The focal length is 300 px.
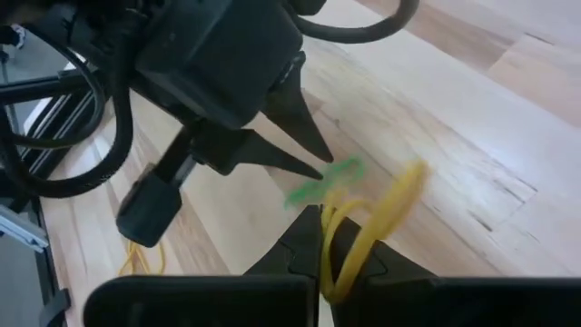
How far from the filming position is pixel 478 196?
198 mm

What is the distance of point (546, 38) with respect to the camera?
0.202 m

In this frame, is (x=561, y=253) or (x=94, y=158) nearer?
(x=561, y=253)

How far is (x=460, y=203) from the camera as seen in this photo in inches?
7.94

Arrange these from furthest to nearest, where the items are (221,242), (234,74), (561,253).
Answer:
(221,242) → (561,253) → (234,74)

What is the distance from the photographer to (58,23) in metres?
0.125

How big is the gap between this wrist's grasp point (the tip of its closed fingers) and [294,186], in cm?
15.4

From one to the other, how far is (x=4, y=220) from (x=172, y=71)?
48.3cm

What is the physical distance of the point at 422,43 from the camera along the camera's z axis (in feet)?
0.794

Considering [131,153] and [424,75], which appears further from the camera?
[131,153]

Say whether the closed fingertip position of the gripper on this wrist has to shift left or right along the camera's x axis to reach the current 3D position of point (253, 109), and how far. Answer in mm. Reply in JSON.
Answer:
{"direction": "left", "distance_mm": 26}

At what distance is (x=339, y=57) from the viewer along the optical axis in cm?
27.5

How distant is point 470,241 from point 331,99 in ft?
0.513

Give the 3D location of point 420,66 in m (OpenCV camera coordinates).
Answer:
(0.105, -0.080, 0.238)

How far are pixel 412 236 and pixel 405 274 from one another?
0.548ft

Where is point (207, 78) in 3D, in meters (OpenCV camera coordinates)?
(-0.030, -0.030, 0.103)

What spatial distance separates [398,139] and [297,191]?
95mm

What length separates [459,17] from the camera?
0.764 ft

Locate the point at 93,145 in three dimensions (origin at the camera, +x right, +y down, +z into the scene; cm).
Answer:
(-29.2, -2.8, 43.1)

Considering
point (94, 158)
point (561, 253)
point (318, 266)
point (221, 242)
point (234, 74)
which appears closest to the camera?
point (318, 266)

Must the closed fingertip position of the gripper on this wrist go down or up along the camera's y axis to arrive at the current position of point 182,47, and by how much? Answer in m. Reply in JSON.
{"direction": "up", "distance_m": 0.059}

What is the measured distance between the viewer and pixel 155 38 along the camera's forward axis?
116 millimetres

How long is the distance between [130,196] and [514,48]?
26.8 centimetres

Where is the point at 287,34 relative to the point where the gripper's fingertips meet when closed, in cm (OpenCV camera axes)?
(-1.2, -6.8, 0.3)

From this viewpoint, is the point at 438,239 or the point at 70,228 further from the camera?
the point at 70,228

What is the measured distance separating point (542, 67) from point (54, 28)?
0.284 m

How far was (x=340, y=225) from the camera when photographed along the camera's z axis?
0.086m
